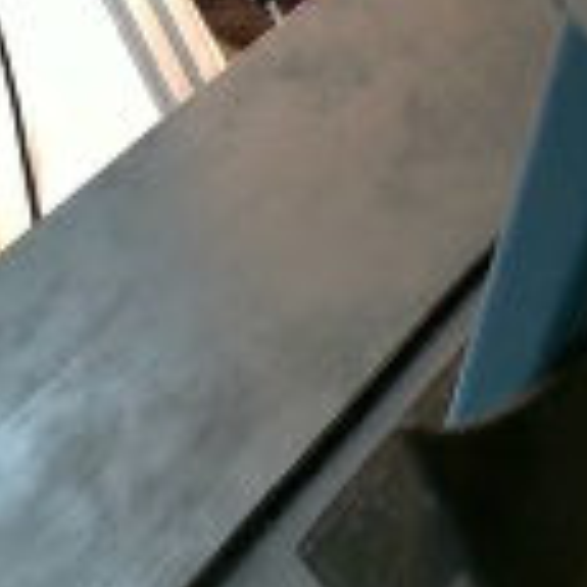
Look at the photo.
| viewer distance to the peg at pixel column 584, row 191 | 12.8 cm. |
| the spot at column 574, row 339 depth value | 15.5 cm. |
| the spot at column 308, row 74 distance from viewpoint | 51.2 cm. |
